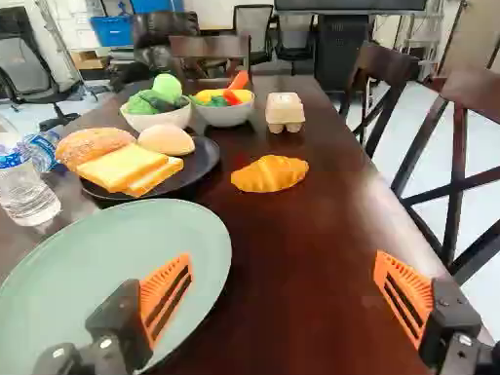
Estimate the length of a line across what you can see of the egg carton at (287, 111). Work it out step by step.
Physical size ≈ 9.1 cm
Opposite edges: (265, 113), (303, 111)
Size in pixels = √((303 − 265)² + (113 − 111)²) = 38 px
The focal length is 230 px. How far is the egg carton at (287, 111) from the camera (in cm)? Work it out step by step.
Distance = focal length × physical size ÷ size in pixels = 230 × 9.1 ÷ 38 = 55.1 cm
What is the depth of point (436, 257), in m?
0.29
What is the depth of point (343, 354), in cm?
21.0
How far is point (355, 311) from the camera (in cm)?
24.1
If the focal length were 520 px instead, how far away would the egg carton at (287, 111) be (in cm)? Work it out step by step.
Distance = focal length × physical size ÷ size in pixels = 520 × 9.1 ÷ 38 = 124.5 cm
